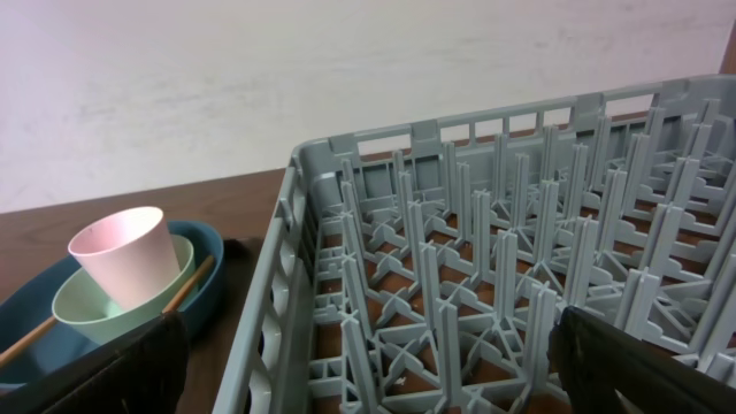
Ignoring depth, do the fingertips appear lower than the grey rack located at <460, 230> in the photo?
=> yes
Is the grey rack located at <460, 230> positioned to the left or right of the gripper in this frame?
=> right
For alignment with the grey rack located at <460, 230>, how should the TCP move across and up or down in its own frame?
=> right: 0.096 m and down: 0.111 m
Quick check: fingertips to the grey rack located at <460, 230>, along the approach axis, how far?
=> 0.266 m
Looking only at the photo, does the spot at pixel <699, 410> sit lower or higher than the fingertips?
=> lower
